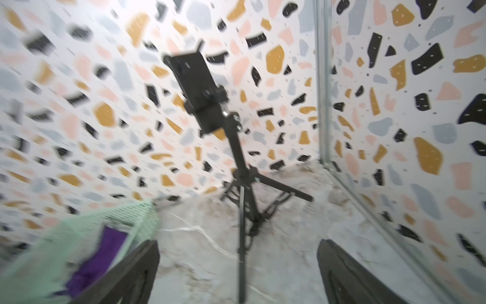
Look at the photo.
The black tripod at pixel (206, 97) is located twenty-three centimetres from the end effector's fingertips.
